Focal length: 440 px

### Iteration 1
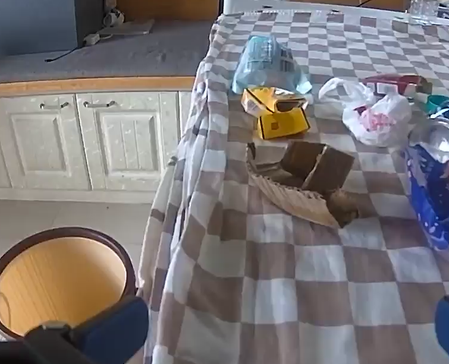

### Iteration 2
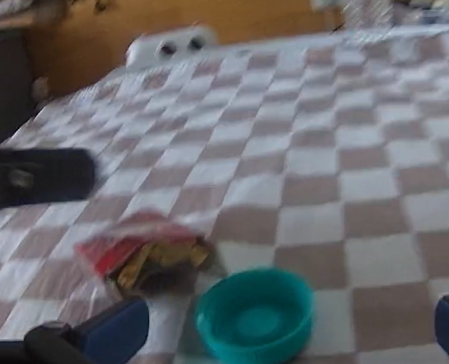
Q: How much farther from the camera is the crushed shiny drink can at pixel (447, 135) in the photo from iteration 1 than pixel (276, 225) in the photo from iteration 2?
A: 16 cm
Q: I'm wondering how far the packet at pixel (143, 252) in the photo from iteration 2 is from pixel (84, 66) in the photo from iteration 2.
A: roughly 148 cm
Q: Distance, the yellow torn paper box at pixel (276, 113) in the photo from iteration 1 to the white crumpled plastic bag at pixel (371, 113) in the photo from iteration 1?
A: roughly 11 cm
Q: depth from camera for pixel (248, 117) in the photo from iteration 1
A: roughly 55 cm
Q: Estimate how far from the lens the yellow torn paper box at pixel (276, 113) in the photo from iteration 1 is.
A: roughly 49 cm
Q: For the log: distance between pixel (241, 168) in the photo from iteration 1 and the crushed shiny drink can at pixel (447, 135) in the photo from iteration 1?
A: roughly 22 cm
